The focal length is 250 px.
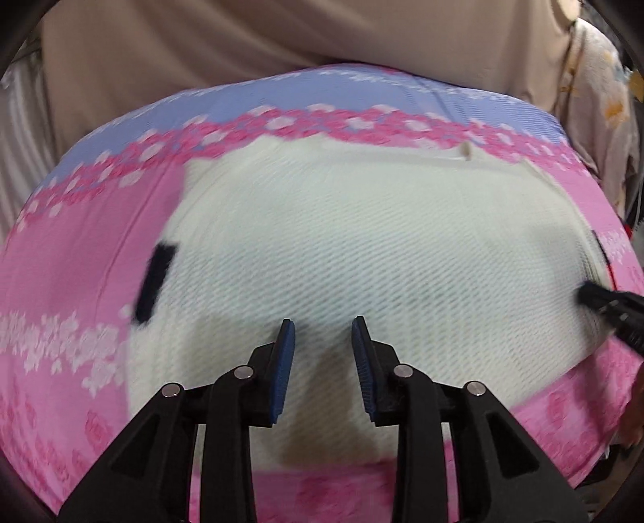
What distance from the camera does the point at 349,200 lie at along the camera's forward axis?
6.41 inches

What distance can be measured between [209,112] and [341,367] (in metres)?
0.388

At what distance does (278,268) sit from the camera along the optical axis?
0.132 m

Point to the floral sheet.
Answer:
(73,282)

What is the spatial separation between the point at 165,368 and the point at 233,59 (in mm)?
613

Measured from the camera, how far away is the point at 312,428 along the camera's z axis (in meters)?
0.093

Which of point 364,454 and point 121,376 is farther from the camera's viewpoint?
point 121,376

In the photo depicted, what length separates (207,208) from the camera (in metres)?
0.149

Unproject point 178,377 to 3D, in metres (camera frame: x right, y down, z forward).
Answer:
(-0.068, 0.054, 0.095)

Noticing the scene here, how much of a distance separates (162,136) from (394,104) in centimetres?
37.2

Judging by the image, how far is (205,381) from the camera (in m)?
0.096

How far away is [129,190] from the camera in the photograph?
0.715ft

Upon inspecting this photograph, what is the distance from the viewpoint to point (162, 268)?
0.389 ft

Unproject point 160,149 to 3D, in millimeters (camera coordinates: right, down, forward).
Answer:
(-217, -156, 258)

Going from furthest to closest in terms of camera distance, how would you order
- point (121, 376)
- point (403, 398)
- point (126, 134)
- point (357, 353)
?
1. point (126, 134)
2. point (121, 376)
3. point (357, 353)
4. point (403, 398)

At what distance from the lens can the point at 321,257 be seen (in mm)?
137

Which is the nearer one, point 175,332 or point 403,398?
point 403,398

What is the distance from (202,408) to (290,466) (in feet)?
0.178
